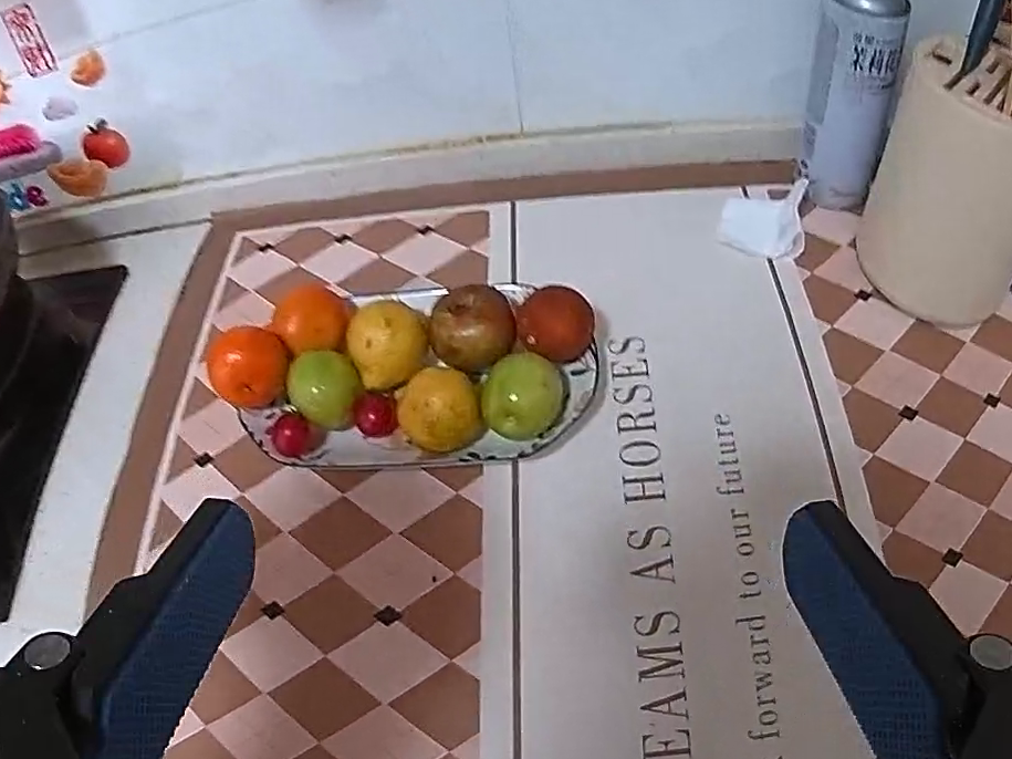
> What's the minimum gripper opening that fits around the brown apple seen at 475,320?
A) 11.7 cm
B) 3.1 cm
C) 6.1 cm
C)
> How far do you reckon the patterned plate seen at 345,450 is from the brown apple seen at 475,320?
A) 4.9 cm
B) 8.1 cm
C) 2.9 cm
D) 13.5 cm
D)
> How far away from the viewer does the spray can sit?
A) 46.4 cm
B) 80.1 cm
C) 15.5 cm
D) 26.8 cm
A)
